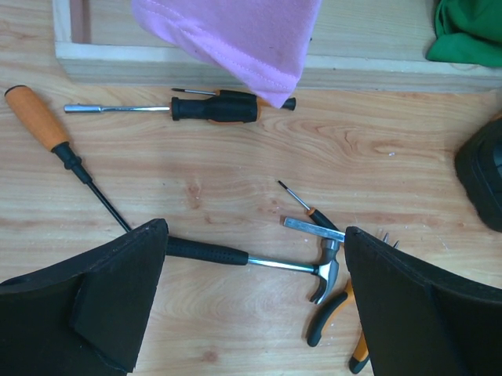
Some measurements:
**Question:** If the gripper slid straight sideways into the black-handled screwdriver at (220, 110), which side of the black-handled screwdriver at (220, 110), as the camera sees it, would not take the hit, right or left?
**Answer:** left

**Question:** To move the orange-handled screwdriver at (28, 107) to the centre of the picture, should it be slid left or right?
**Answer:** right

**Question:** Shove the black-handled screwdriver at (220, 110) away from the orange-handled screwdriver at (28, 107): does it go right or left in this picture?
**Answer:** right

